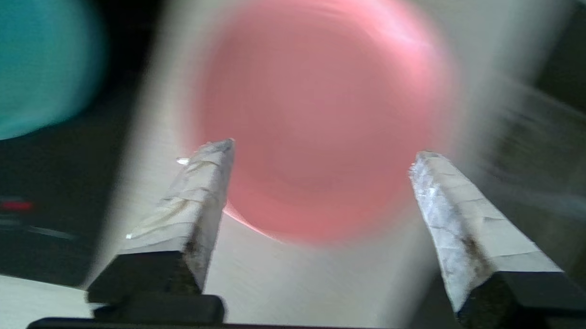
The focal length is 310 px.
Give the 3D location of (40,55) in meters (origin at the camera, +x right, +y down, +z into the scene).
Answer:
(-0.161, -0.070, 0.201)

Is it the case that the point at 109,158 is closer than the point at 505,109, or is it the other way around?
the point at 109,158

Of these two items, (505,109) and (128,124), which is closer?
(128,124)

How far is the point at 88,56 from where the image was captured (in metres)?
0.204

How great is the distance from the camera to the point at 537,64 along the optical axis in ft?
0.917

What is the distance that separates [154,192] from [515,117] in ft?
1.040

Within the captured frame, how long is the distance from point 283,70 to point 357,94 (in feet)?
0.208

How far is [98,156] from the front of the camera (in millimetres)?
222

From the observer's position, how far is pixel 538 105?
0.291 metres

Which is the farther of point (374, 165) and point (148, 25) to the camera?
point (374, 165)

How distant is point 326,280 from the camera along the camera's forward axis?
28.2 centimetres

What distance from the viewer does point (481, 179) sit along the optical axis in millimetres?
289

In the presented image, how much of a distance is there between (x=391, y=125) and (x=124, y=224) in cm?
22.4

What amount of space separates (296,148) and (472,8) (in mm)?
184

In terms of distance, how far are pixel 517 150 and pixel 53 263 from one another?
1.318 ft

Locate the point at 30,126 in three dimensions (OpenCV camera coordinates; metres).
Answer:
(-0.168, -0.024, 0.201)

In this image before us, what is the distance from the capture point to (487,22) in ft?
0.851

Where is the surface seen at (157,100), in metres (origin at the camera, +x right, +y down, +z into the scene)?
(-0.096, -0.045, 0.223)

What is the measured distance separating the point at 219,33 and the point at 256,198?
12.2cm

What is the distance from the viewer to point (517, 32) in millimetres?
267

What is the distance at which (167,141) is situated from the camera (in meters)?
0.229
